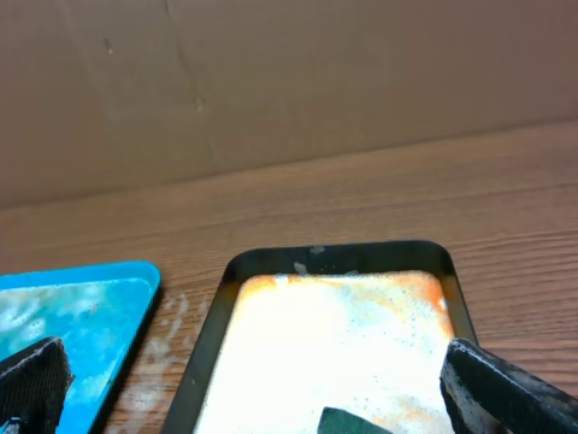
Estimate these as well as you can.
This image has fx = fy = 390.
how far away is the surface at 343,317 from the camera in this shot
12.6 inches.
Depth to the cardboard wall at 257,83, please.
22.4 inches.
Nearer to camera: the surface at 11,124, or the surface at 213,300?
The surface at 213,300.
